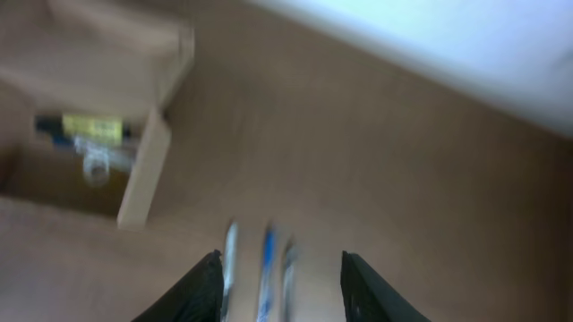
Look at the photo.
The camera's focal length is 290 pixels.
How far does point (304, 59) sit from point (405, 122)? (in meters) Roughly 0.200 m in a straight line.
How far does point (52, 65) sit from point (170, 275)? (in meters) Roughly 0.294 m in a straight line.
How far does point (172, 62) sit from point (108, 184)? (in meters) Roughly 0.190 m in a straight line.
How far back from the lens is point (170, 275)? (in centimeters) It's about 39.3 cm away.
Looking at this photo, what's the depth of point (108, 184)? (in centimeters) I'd estimate 39.8 cm.
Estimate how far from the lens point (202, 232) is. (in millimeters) 409 mm, roughly.
